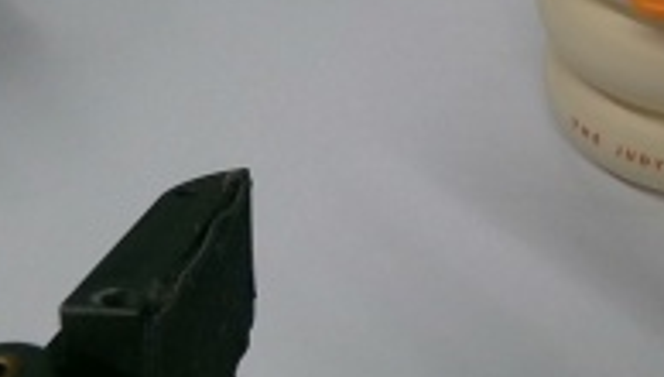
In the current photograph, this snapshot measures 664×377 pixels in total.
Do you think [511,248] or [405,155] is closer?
[511,248]

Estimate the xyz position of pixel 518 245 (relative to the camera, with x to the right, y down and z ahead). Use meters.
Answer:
(0.056, 0.017, 0.220)

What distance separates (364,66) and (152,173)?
9.1 centimetres

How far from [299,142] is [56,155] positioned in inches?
4.19

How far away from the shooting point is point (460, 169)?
0.804 ft

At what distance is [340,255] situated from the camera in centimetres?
23.8

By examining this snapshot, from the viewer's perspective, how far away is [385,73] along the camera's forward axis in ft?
0.943

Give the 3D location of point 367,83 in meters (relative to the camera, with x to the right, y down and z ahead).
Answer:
(0.014, -0.040, 0.287)

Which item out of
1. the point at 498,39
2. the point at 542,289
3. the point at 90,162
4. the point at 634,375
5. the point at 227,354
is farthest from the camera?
the point at 90,162

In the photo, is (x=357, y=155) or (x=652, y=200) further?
(x=357, y=155)

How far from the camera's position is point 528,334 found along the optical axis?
20.0cm

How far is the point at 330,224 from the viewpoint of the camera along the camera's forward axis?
0.809 feet

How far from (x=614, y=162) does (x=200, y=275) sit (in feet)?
0.534

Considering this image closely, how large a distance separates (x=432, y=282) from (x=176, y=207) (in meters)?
0.140

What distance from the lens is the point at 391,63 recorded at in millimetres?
291

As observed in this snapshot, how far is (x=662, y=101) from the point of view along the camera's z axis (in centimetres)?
18.2

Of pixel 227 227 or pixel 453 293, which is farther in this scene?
pixel 453 293

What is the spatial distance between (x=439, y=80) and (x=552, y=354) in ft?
0.391

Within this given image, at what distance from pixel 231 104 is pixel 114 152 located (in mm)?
50

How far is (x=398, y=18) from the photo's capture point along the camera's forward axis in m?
0.308

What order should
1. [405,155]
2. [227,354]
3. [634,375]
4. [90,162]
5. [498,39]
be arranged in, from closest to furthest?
[227,354] → [634,375] → [405,155] → [498,39] → [90,162]

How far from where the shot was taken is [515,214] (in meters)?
0.227

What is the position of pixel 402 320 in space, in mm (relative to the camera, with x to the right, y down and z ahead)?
(21, 38, 216)
